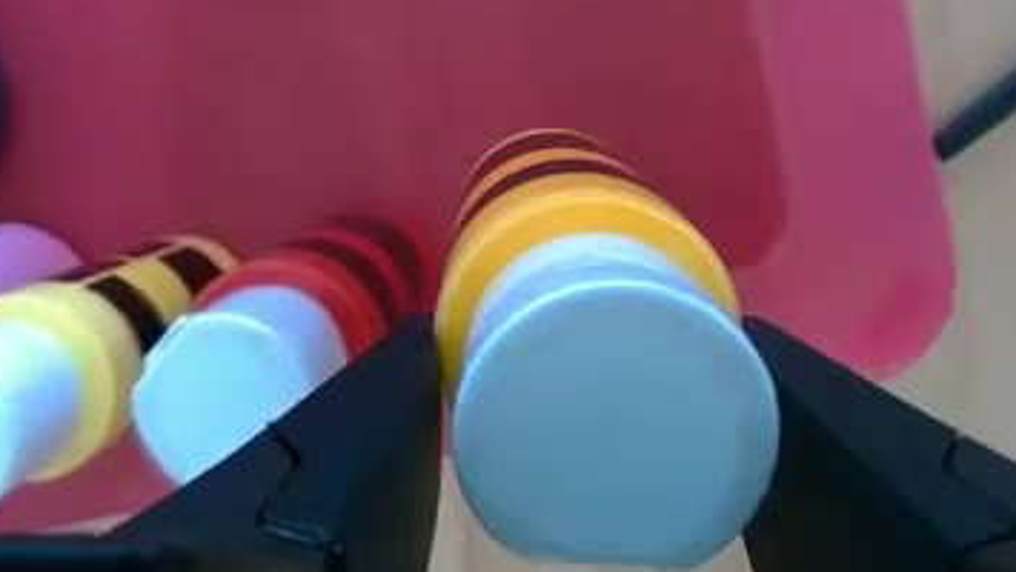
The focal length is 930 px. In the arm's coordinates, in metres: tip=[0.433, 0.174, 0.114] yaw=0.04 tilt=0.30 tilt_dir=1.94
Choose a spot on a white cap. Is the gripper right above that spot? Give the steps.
White cap: pixel (499, 430)
Going straight down, the gripper lands at: (578, 356)
Gap right in the picture ≈ -0.006 m
Gap up in the picture ≈ 0.002 m
Picture right, in the arm's axes = (cos(yaw), sin(yaw)) = (cos(0.04), sin(0.04)) = (0.999, 0.040)
Picture up, in the arm's axes = (-sin(yaw), cos(yaw)) = (-0.040, 0.999)
Move = gap right · picture right + gap up · picture up = -0.006 · (0.999, 0.040) + 0.002 · (-0.040, 0.999) = (-0.006, 0.002) m
New position = tip + move = (0.433, 0.174) + (-0.006, 0.002) = (0.427, 0.176) m
Length of the move = √((-0.006)² + 0.002²) = 0.006 m
Lined up (within 0.02 m)? 0.006 < 0.02, so yes
